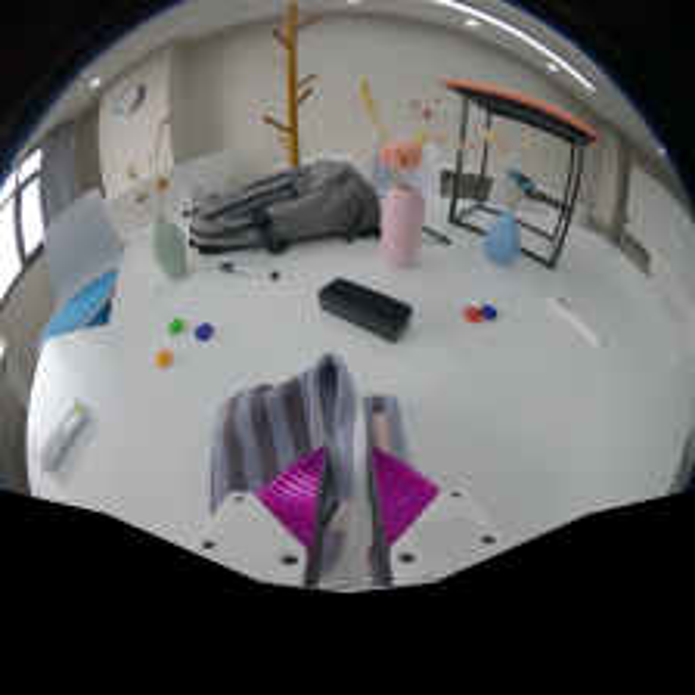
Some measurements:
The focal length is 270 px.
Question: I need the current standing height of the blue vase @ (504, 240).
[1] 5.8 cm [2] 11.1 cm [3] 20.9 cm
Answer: 2

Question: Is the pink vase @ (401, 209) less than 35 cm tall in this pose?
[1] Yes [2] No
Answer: 1

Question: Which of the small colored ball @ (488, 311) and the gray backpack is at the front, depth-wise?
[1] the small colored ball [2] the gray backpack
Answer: 1

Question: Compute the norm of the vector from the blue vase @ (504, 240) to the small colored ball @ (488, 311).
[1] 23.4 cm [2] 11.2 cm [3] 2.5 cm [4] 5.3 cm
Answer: 1

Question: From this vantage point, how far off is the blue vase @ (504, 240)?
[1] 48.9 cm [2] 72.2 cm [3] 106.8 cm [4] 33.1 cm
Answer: 1

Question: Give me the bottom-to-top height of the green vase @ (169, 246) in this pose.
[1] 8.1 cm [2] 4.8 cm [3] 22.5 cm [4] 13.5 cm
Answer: 4

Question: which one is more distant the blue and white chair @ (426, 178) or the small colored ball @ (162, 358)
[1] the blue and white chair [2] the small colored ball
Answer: 1

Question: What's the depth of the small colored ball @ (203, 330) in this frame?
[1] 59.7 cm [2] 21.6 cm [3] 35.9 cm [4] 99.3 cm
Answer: 3

